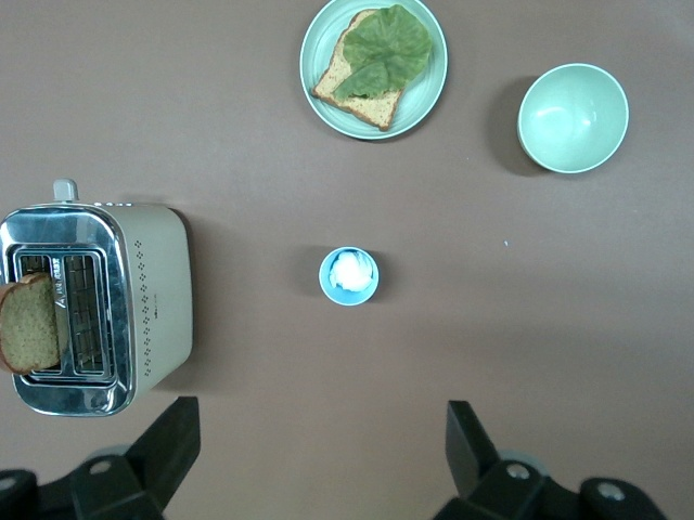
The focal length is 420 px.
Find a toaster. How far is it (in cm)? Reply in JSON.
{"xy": [116, 260], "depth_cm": 46.6}
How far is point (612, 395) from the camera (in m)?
0.622
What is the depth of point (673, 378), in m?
0.612
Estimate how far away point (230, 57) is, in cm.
60.1
